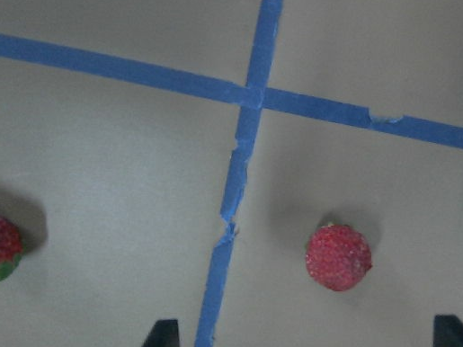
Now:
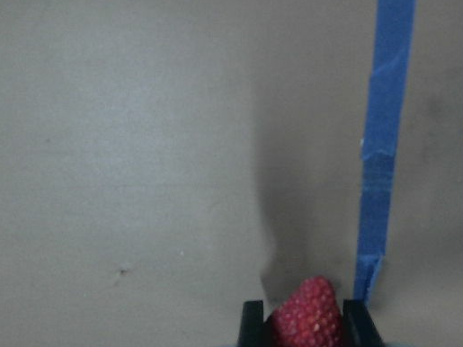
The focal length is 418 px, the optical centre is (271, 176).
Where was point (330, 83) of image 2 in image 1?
out of view
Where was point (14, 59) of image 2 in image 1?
out of view
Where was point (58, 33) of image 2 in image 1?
out of view
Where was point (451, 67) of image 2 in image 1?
out of view
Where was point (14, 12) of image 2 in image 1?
out of view
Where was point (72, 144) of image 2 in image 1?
out of view
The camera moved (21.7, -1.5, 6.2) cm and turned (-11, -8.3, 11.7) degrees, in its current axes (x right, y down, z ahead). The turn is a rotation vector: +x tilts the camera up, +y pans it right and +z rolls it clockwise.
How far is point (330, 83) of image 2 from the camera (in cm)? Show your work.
In image 1: out of view, so can't triangulate
Estimated depth ≈ 12.3 cm
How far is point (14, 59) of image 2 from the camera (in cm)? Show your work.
In image 1: out of view, so can't triangulate
Estimated depth ≈ 12.4 cm
